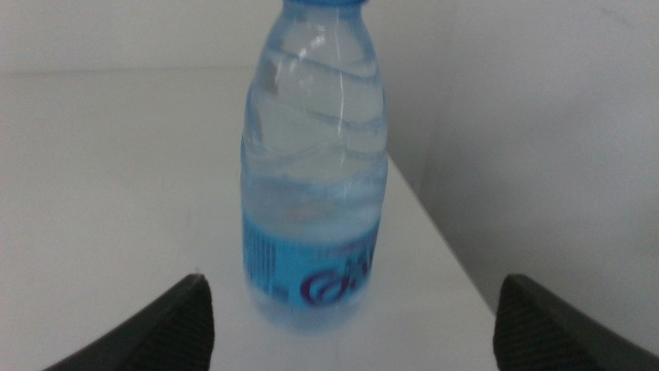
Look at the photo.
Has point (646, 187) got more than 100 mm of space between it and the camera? Yes
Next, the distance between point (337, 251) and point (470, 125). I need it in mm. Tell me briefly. 357 mm or so.
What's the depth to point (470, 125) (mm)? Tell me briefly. Approximately 495 mm.
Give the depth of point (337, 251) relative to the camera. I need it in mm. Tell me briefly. 181 mm, roughly.
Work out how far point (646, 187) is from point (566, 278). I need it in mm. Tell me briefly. ~106 mm
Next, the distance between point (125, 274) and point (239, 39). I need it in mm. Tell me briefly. That's roughly 286 mm.
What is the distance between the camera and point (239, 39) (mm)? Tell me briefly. Maybe 457 mm.
